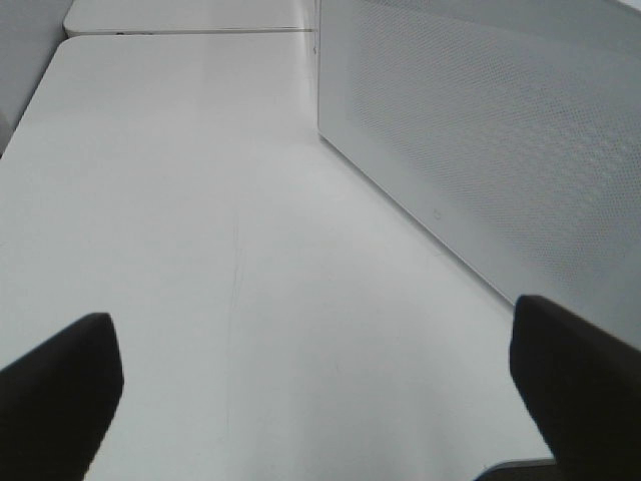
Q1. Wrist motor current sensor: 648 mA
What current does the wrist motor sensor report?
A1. 648 mA

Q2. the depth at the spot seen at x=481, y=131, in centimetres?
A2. 36.1 centimeters

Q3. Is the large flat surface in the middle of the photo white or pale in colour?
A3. Yes, the large flat surface is a pale white.

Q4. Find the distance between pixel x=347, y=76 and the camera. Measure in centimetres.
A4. 46.8 centimeters

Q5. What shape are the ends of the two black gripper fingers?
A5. Rounded and tapered

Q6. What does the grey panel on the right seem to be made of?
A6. Metal or plastic

